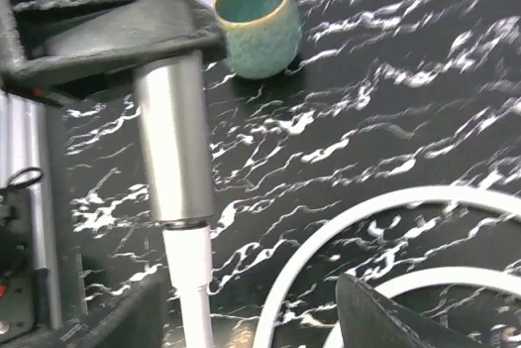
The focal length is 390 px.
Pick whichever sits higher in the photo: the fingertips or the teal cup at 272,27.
the teal cup at 272,27
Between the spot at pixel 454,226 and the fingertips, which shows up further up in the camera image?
the spot at pixel 454,226
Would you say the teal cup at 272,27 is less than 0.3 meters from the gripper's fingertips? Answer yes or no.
no
